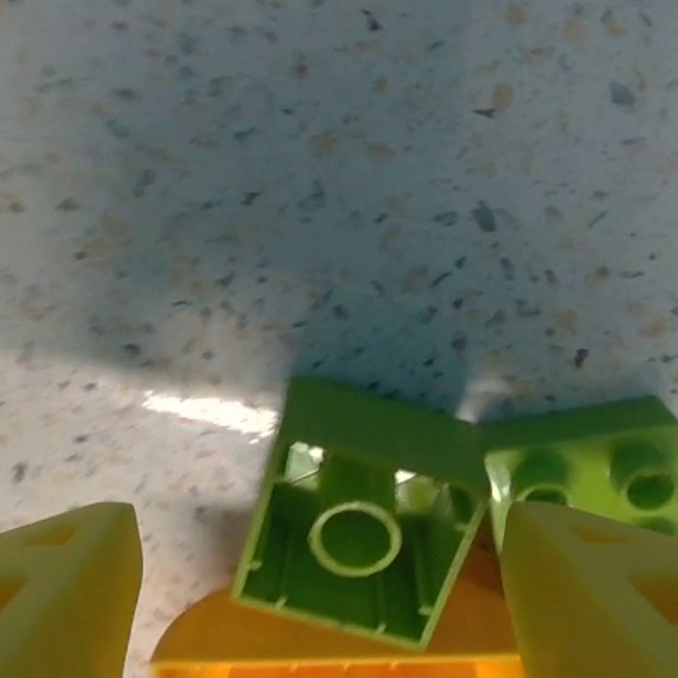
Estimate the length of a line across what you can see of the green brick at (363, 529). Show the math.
Physical size ≈ 3.5 cm
Opposite edges: (337, 625), (399, 404)
Apparent size = √((399 − 337)² + (625 − 404)²) = 230 px
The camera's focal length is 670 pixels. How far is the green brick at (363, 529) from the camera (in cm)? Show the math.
Depth = focal length × physical size ÷ apparent size = 670 × 3.5 ÷ 230 = 10.2 cm
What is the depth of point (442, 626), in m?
0.109
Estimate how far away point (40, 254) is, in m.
0.112
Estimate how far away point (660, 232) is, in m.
0.104
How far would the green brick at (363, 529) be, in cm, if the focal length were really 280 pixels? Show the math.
Depth = focal length × physical size ÷ apparent size = 280 × 3.5 ÷ 230 = 4.3 cm
